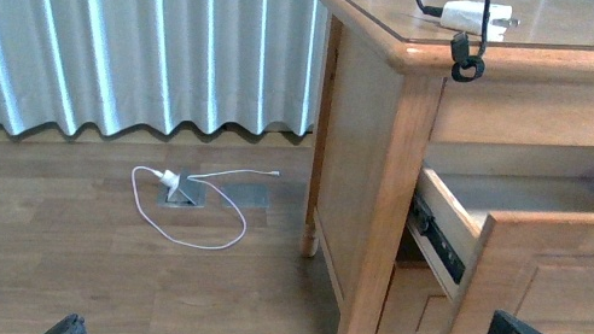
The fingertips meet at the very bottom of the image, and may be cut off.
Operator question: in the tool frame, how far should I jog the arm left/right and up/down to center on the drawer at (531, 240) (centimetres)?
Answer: Move the gripper 22 centimeters to the right and 12 centimeters down.
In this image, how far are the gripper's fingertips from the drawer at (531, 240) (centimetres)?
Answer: Something like 34 centimeters.
